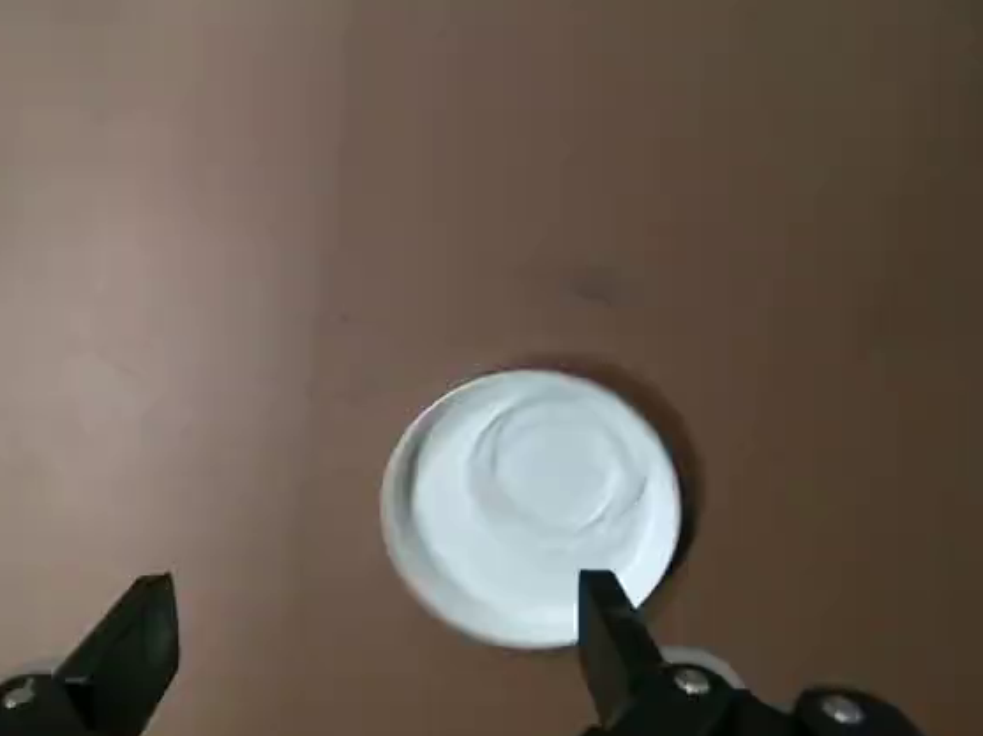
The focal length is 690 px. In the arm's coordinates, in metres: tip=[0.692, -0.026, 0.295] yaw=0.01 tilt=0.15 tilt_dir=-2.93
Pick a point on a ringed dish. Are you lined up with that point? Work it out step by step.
Ringed dish: pixel (533, 503)
Spot straight below the gripper: (475, 357)
Gap right in the picture ~ 0.038 m
Gap up in the picture ~ -0.097 m
Picture right, in the arm's axes = (cos(yaw), sin(yaw)) = (cos(0.01), sin(0.01)) = (1.000, 0.010)
Picture up, in the arm's axes = (-sin(yaw), cos(yaw)) = (-0.010, 1.000)
Move = gap right * picture right + gap up * picture up = 0.038 * (1.000, 0.010) + (-0.097) * (-0.010, 1.000) = (0.039, -0.097) m
New position = tip + move = (0.692, -0.026) + (0.039, -0.097) = (0.731, -0.123) m
Distance to move = sqrt(0.039**2 + (-0.097)**2) = 0.105 m
Lined up (within 0.02 m)? 0.105 >= 0.02, so no
